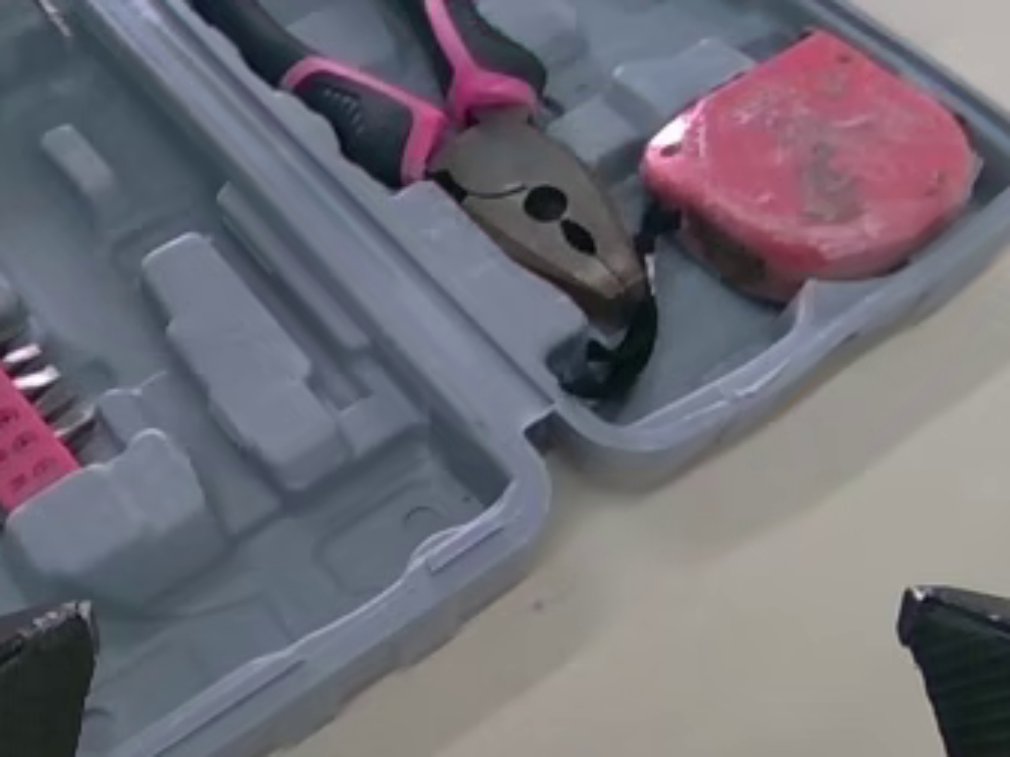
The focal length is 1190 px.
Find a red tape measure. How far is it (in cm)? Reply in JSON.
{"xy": [806, 155], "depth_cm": 24.0}
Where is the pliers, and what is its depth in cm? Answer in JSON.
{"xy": [541, 203], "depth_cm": 25.0}
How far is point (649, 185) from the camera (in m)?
0.248
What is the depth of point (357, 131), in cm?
26.2
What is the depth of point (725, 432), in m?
0.224
